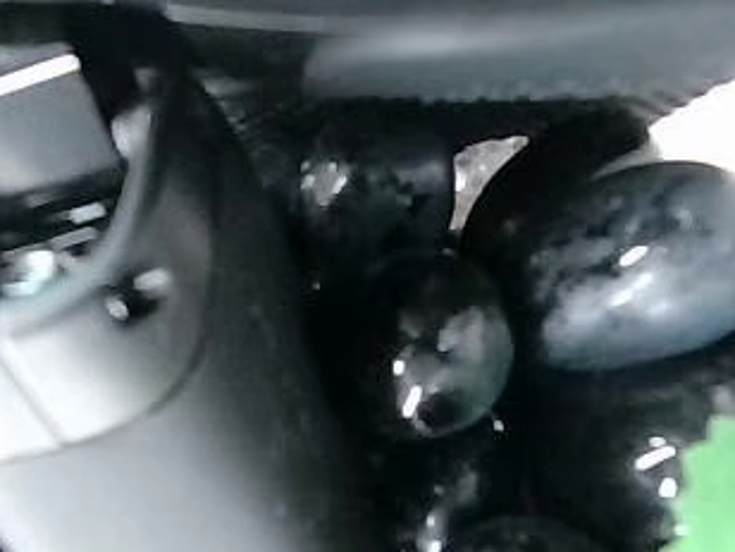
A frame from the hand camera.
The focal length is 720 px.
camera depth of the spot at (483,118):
7.9cm
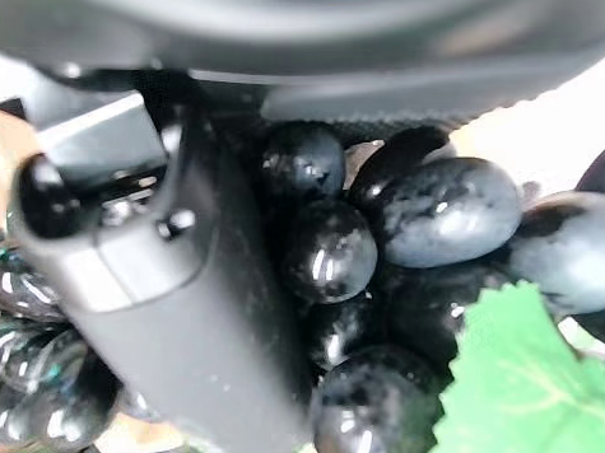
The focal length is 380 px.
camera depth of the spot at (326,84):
5.8cm
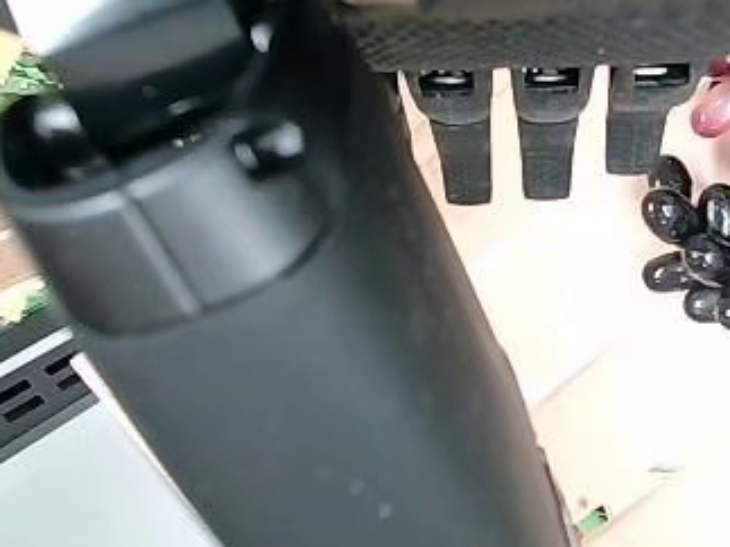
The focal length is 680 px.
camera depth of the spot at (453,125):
14.4cm
